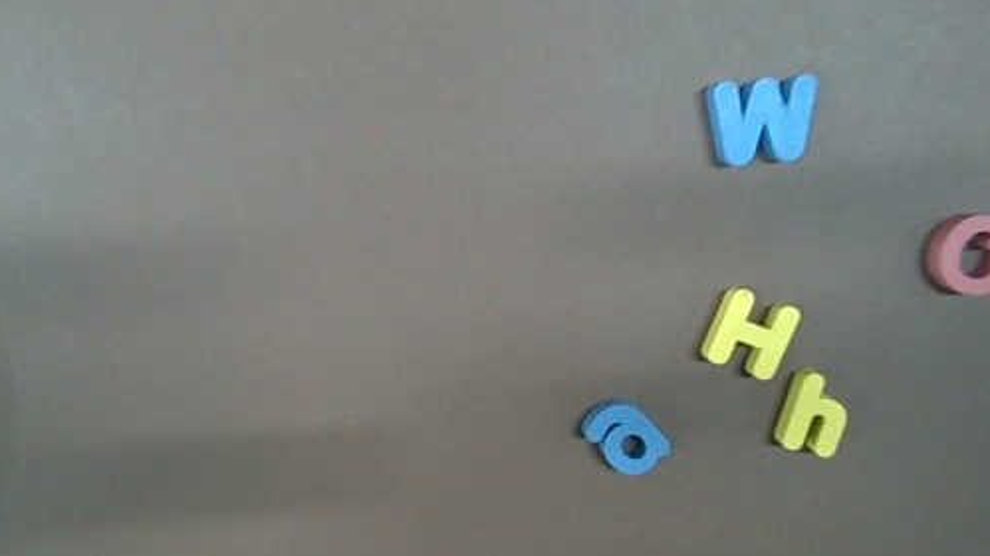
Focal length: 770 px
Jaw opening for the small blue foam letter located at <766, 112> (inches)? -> 1.5 inches
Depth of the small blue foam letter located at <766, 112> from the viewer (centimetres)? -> 28.9 centimetres
